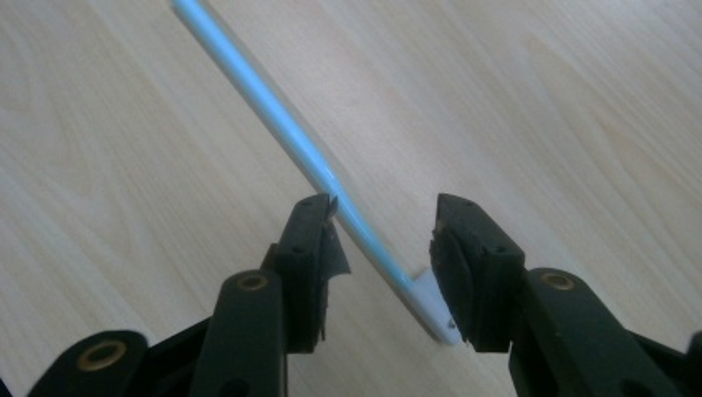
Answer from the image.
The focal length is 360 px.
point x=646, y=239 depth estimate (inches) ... 6.0
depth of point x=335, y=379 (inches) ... 5.6
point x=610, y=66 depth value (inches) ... 6.5
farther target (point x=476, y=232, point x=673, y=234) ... point x=673, y=234
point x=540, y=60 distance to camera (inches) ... 6.5
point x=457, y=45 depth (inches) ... 6.5
